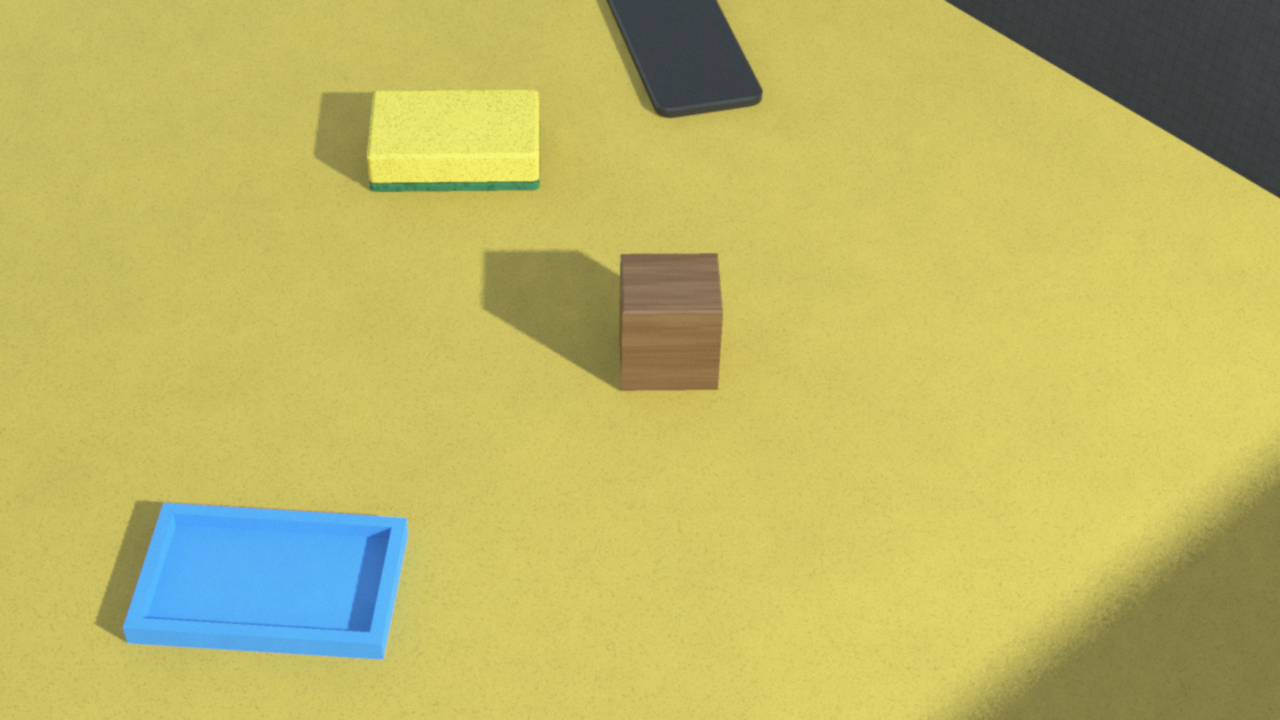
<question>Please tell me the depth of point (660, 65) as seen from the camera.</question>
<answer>116.9 centimetres</answer>
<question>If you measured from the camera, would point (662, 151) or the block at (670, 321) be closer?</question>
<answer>the block at (670, 321)</answer>
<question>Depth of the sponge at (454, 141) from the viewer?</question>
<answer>108.1 centimetres</answer>
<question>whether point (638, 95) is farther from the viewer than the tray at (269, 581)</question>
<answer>yep</answer>
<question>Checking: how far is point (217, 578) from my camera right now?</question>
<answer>88.1 centimetres</answer>
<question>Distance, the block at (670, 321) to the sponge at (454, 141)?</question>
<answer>21.3 centimetres</answer>
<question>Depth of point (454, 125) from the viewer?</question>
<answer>109.1 centimetres</answer>
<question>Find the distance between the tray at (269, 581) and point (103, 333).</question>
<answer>20.3 centimetres</answer>
